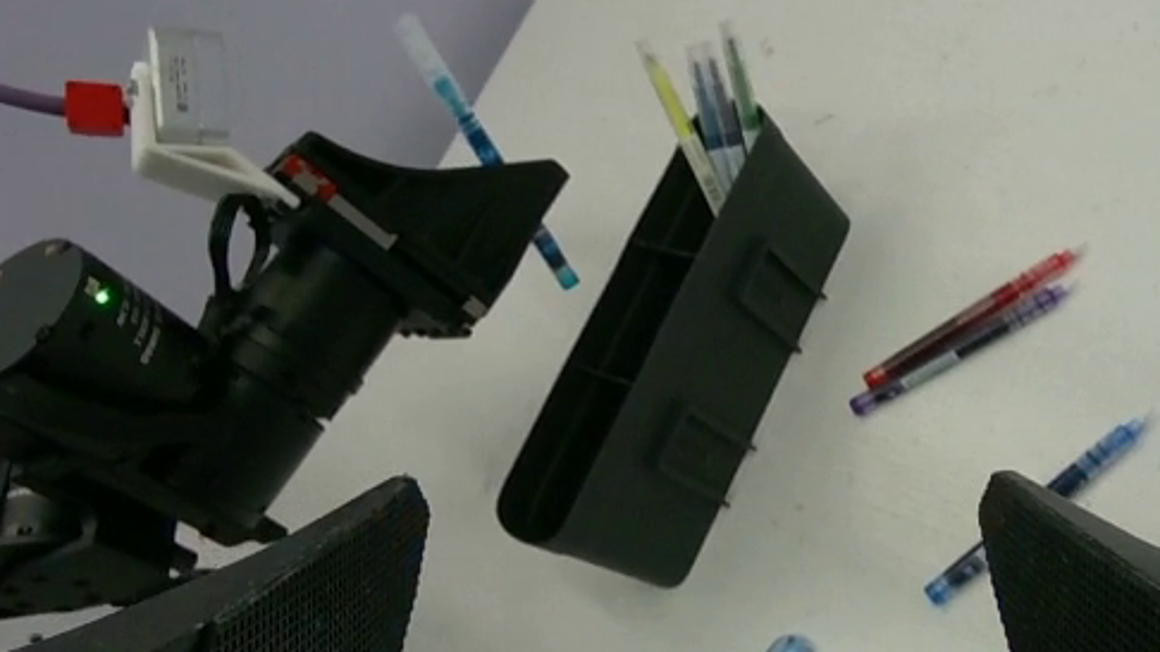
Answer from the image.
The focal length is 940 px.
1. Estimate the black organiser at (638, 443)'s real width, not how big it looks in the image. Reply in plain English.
Roughly 0.10 meters.
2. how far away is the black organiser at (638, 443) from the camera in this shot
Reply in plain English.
Its depth is about 0.44 meters.
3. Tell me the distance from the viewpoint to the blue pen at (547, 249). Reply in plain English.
The blue pen at (547, 249) sits about 0.44 meters away.
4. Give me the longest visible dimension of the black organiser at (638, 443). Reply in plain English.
Approximately 0.22 meters.
